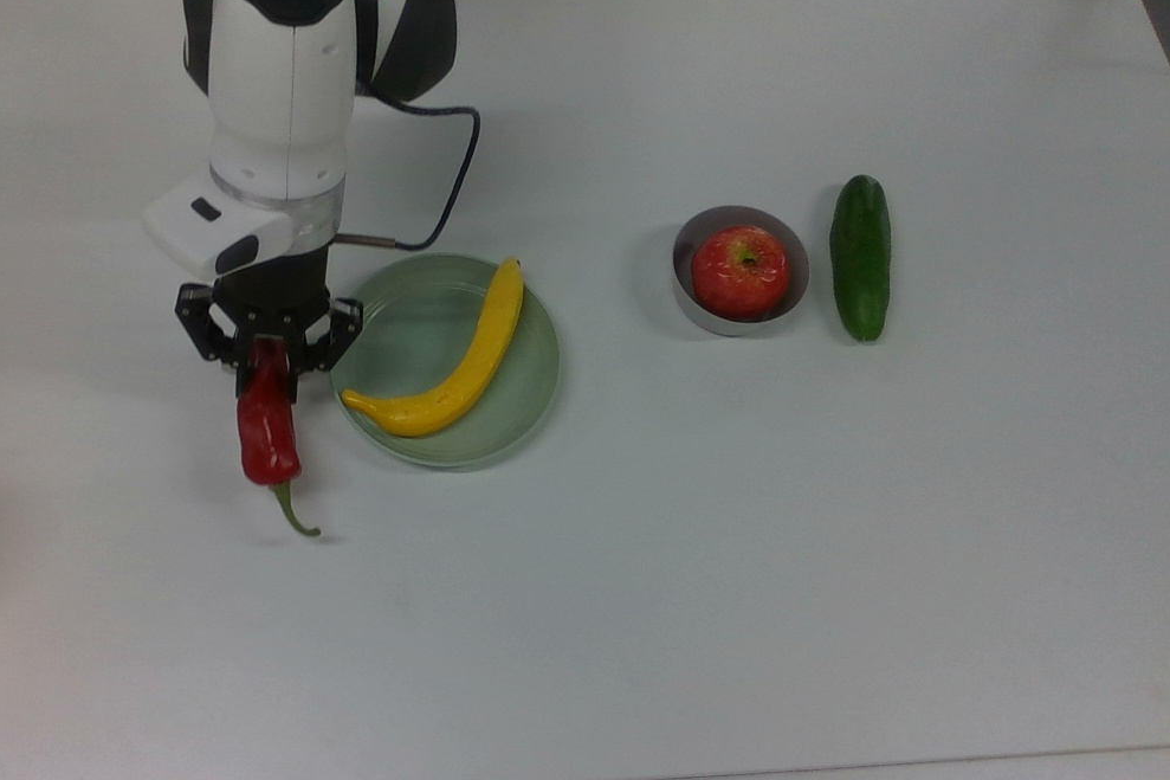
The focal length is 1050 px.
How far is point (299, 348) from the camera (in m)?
0.784
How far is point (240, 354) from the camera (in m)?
0.794
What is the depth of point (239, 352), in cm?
79.3
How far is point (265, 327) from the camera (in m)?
0.776
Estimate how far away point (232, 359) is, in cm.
79.8
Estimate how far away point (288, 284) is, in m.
0.714
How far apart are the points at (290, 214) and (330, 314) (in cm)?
12.9
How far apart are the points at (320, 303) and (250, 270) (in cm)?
7.1
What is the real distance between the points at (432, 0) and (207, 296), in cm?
26.1
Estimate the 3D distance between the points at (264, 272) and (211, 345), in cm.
10.9
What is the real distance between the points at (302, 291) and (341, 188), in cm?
8.3
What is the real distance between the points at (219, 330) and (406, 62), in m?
0.253
